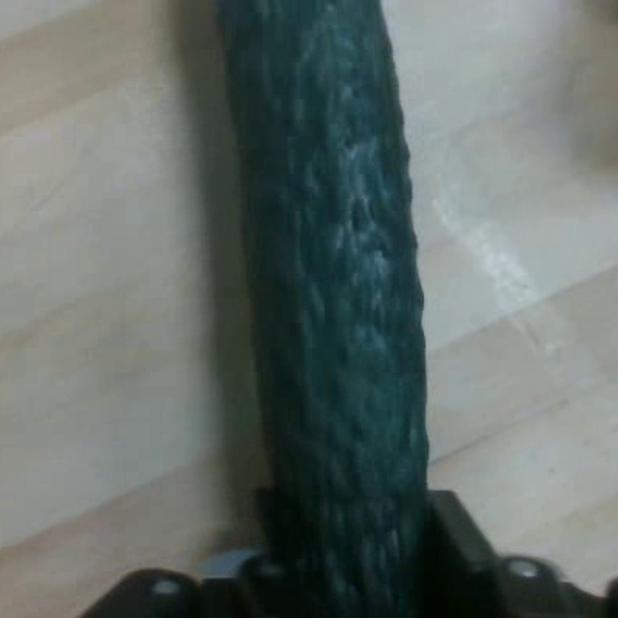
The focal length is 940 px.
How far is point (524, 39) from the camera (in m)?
0.24
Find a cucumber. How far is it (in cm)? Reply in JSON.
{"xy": [333, 309], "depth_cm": 16.6}
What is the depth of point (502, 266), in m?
0.23
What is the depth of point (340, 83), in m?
0.17
